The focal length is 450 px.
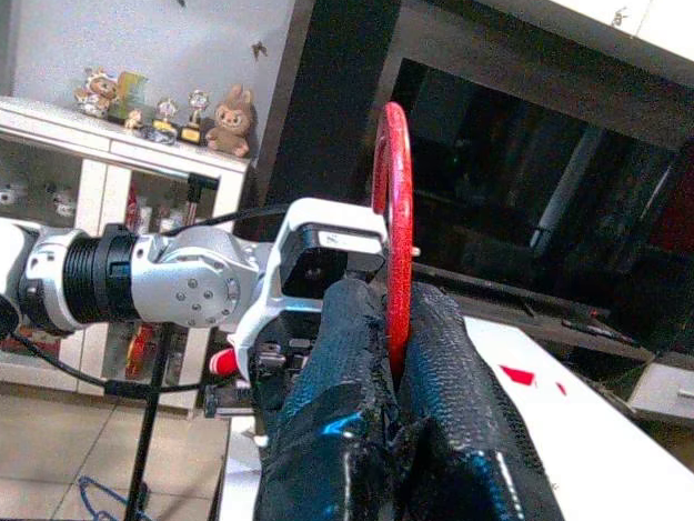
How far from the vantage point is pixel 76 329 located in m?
0.289

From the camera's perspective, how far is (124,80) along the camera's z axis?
1241 mm

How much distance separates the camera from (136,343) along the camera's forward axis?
1.272 m

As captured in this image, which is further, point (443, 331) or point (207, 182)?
point (207, 182)

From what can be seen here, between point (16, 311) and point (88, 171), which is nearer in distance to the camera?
point (16, 311)

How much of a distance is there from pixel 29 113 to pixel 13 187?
0.871 ft

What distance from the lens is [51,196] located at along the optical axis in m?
1.195

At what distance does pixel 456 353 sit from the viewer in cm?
6.8

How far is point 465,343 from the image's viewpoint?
7.1cm

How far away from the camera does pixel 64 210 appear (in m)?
1.199

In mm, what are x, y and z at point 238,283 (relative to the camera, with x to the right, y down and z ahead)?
(-69, 15, 281)

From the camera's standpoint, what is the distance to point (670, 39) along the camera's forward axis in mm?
1048

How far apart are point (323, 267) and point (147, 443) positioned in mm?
758

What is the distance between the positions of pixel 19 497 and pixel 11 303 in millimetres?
1054

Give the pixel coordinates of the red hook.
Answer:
(394, 206)

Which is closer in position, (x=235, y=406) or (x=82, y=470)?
(x=235, y=406)

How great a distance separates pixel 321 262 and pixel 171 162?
101.0 centimetres

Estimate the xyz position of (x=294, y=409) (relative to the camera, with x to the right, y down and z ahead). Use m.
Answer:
(-0.007, 0.021, 0.063)
